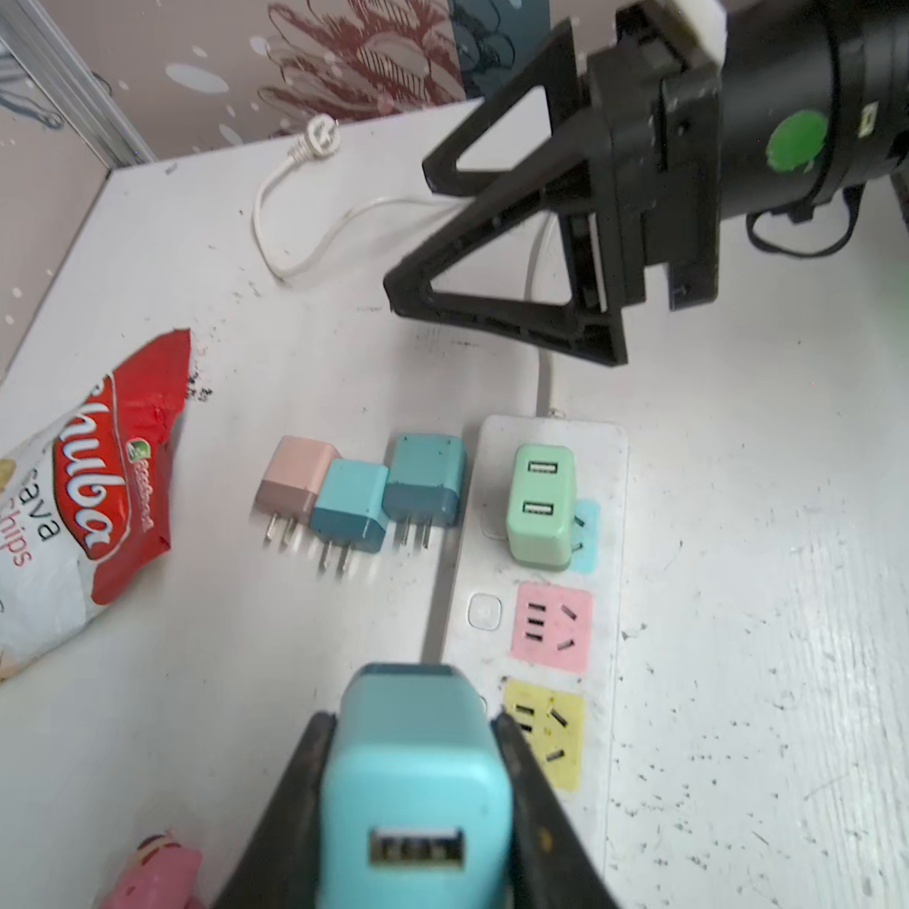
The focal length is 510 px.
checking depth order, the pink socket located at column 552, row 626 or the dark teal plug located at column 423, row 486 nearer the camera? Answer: The closer one is the pink socket.
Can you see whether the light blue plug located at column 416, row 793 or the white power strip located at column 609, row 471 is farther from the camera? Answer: The white power strip is the more distant one.
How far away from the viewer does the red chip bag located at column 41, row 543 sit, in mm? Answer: Somewhere near 317 mm.
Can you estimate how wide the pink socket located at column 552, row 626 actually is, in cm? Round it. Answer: The pink socket located at column 552, row 626: about 3 cm.
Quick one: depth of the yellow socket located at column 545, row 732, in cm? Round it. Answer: About 22 cm from the camera.
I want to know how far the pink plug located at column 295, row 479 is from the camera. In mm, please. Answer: 313 mm, roughly.
